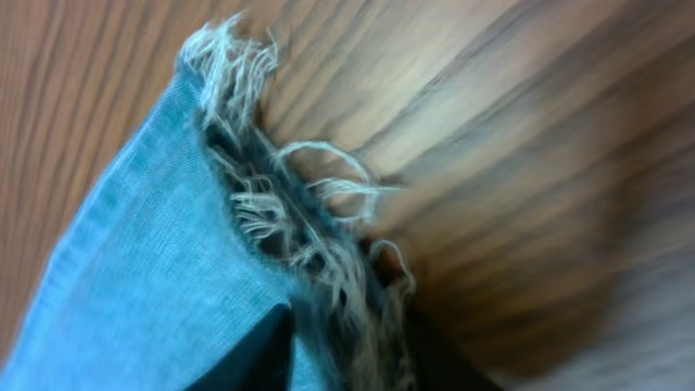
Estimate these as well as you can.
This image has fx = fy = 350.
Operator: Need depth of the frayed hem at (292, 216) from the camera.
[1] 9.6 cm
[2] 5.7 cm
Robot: 1
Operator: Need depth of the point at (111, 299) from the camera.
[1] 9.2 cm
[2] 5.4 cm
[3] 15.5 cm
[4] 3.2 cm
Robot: 3
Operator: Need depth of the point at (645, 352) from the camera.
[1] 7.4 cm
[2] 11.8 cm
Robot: 1
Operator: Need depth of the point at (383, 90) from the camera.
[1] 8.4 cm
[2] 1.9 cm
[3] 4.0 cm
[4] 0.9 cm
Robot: 1
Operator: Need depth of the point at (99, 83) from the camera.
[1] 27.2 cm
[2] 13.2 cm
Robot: 2
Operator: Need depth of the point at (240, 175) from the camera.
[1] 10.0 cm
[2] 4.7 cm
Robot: 1
